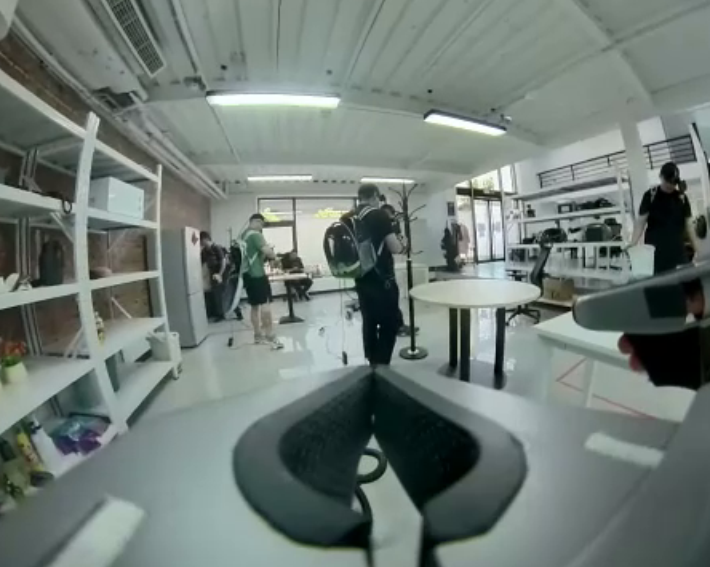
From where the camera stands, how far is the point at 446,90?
1.86 m

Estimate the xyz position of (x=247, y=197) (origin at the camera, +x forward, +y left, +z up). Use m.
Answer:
(4.489, 2.187, 1.685)

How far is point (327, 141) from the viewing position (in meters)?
3.09

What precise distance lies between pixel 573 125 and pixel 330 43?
328.3cm

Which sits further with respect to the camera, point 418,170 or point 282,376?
point 418,170

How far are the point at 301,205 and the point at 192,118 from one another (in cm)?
259.2

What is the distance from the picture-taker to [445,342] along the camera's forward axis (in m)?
2.28

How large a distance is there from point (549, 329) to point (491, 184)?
15.788 feet

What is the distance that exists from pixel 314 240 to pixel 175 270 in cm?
276.0

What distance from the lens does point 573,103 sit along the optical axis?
1.67 m

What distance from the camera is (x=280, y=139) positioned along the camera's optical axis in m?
2.95

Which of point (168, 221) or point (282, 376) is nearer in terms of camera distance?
point (282, 376)

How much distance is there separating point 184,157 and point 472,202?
485.2cm

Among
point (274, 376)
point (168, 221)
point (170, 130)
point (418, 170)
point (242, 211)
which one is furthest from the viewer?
point (242, 211)

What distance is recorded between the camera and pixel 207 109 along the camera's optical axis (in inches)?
79.20

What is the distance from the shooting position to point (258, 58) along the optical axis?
1395 millimetres

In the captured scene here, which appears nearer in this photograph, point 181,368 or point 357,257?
point 357,257

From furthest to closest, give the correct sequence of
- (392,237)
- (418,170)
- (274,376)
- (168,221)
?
1. (418,170)
2. (168,221)
3. (274,376)
4. (392,237)

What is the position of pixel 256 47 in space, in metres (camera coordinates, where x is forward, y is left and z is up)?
(1.275, 0.791, 1.743)

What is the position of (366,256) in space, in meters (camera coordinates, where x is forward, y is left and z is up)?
(1.493, -0.073, 0.168)

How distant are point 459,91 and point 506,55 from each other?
643mm

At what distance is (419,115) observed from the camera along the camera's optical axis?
6.867 ft

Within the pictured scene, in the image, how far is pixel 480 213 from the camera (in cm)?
441.1
